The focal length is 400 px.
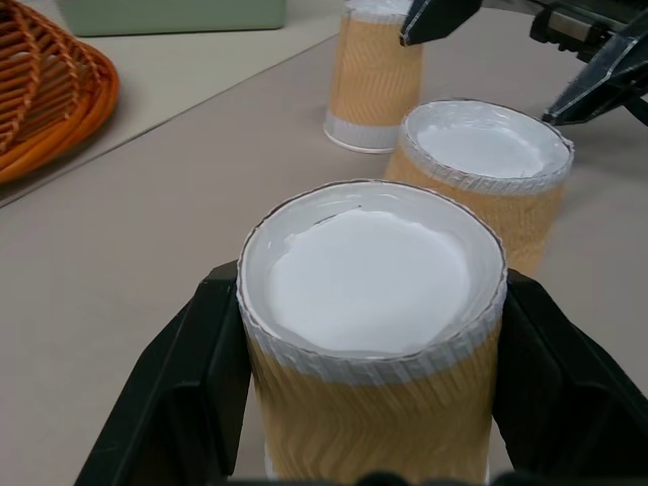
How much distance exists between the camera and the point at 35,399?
0.450 feet

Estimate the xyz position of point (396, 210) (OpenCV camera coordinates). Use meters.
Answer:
(0.017, -0.008, 0.095)

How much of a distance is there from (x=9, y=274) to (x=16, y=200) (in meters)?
0.061

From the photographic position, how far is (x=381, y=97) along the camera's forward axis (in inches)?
9.94

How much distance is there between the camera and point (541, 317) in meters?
0.068

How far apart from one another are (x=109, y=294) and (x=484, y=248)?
0.517 ft

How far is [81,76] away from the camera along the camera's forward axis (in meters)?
0.269

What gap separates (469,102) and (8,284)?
0.676 feet

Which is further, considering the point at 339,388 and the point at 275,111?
the point at 275,111

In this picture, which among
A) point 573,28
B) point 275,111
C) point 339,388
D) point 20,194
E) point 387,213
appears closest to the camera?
point 339,388

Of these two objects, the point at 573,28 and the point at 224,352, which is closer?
the point at 224,352

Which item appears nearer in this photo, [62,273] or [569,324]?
[569,324]

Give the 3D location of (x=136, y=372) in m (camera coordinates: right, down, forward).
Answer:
(-0.030, 0.020, 0.063)

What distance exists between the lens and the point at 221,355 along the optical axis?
6.5cm

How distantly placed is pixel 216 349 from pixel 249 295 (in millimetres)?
13

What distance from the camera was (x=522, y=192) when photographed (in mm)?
116

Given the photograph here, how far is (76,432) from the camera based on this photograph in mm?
130

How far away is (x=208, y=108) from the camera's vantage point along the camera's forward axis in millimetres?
315

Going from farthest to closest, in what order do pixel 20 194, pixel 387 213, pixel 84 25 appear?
pixel 84 25, pixel 20 194, pixel 387 213

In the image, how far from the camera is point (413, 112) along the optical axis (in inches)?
5.44

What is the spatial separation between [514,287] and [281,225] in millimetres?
50

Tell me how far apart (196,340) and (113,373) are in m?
0.102

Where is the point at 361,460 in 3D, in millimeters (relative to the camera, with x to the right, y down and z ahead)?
(7, 38, 70)
